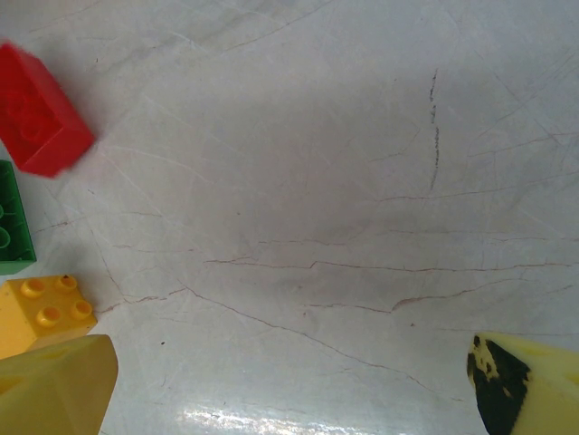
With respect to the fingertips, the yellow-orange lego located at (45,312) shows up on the left side of the frame.
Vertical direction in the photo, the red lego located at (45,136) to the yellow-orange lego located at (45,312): down.
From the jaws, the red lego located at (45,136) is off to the left as seen in the photo.
